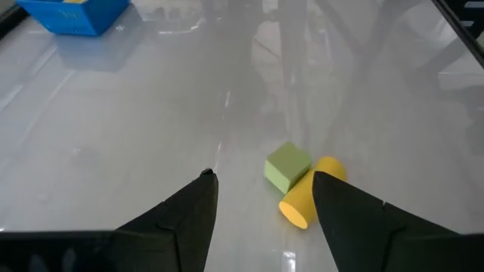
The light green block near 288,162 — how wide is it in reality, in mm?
39 mm
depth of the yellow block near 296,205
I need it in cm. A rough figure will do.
19 cm
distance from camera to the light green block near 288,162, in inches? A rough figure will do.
8 in
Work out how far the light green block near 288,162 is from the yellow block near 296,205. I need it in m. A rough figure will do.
0.04 m
